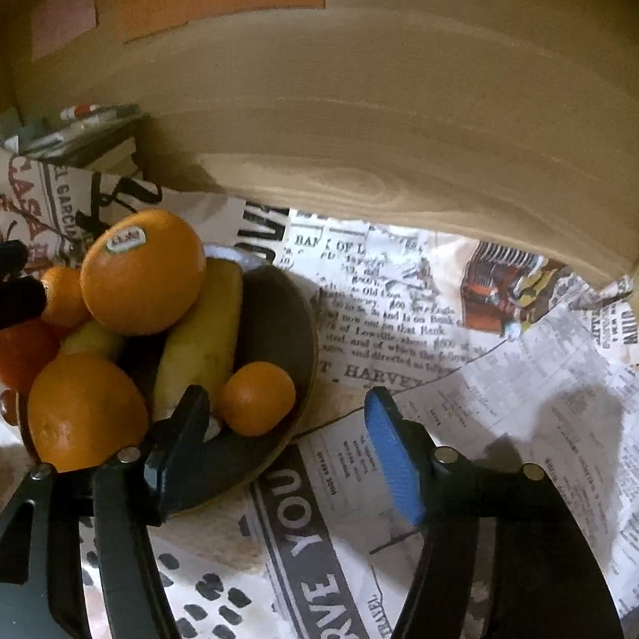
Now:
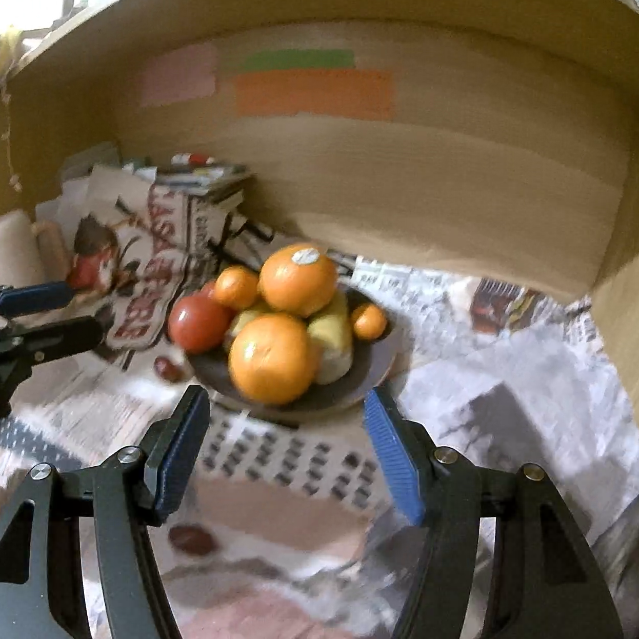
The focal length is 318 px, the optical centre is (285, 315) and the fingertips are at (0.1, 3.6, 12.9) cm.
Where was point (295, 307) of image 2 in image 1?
[121, 323]
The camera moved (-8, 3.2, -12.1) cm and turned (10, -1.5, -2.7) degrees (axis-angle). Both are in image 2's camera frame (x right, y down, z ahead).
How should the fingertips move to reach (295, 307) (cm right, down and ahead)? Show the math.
Match in image 1: (121, 323)
Lens distortion: large, but it mostly cancels out here
With the camera's turn undone = (121, 323) rotated by (-10, 1.5, 2.7) degrees = (127, 371)
Shift in x = 127 - 295 = -168 px
Pixels from centre = 127 - 285 = -158 px
Depth = (focal length * move right - pixels from centre * move ahead) / shift = (318 * (-8) - (-158) * (-12.1)) / (-168) = (-2544 - 1911.8) / (-168) = -4455.8 / (-168) = 26.5 cm
Right of the camera = (x - centre x) * depth / focal length = (295 - 285) * 26.5 / 318 = 0.8 cm
Down from the camera = (y - centre y) * depth / focal length = (307 - 315) * 26.5 / 318 = -0.7 cm
Offset = (right, down, depth) - fingertips = (0.8, -0.7, 26.5) - (0.1, 3.6, 12.9) = (0.7, -4.3, 13.6) cm
Between the fingers? no
